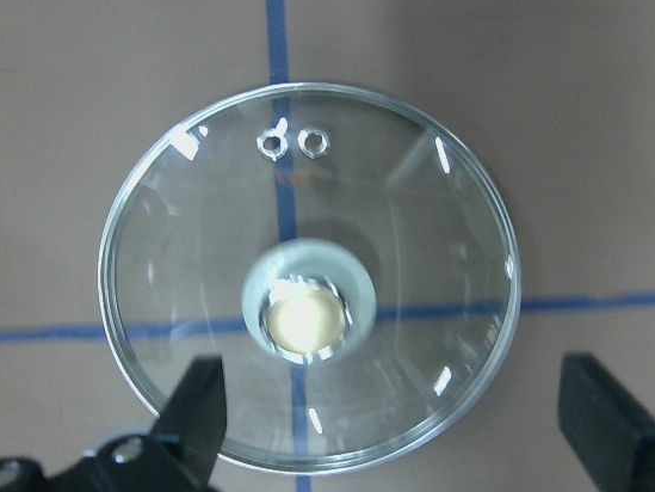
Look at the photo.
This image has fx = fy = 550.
(1) What distance is the lid near (353, 173) from the camera at?
Solution: 29cm
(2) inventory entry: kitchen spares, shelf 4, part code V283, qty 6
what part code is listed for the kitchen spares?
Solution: V283
(3) the depth at pixel (198, 125)?
Solution: 29cm
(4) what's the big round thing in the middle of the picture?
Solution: a clear glass lid
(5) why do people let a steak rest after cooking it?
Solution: resting helps the meat hold on to its juices when you cut it.
(6) Quick one: depth of pixel (551, 114)?
Solution: 29cm
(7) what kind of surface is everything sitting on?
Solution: it's a plain greyish-brown surface with blue lines crossing on it.
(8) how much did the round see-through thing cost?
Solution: i can't tell its price from the photo.
